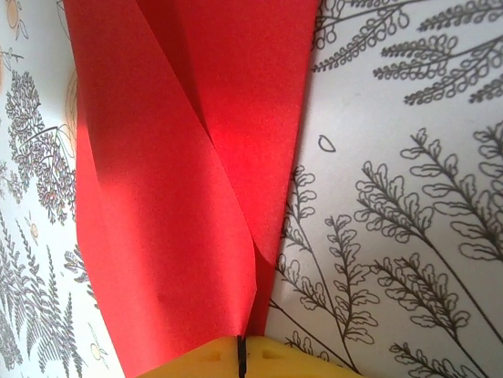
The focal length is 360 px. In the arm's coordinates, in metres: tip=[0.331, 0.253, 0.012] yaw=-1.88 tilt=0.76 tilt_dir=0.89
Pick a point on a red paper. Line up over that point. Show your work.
Red paper: pixel (190, 182)
Where the gripper would land: (248, 349)
Error right in the image: about -0.015 m
Error up in the image: about 0.044 m
Image right, in the arm's axes = (cos(yaw), sin(yaw)) = (cos(-1.88), sin(-1.88)) = (-0.304, -0.953)
Image up, in the arm's axes = (-sin(yaw), cos(yaw)) = (0.953, -0.304)
Move = error right * image right + error up * image up = -0.015 * (-0.304, -0.953) + 0.044 * (0.953, -0.304) = (0.046, 0.001) m
Goal = tip + move = (0.331, 0.253) + (0.046, 0.001) = (0.377, 0.254) m
Distance to move = sqrt(0.046^2 + 0.001^2) = 0.046 m
Lined up to begin with (within 0.02 m)? 0.046 >= 0.02, so no
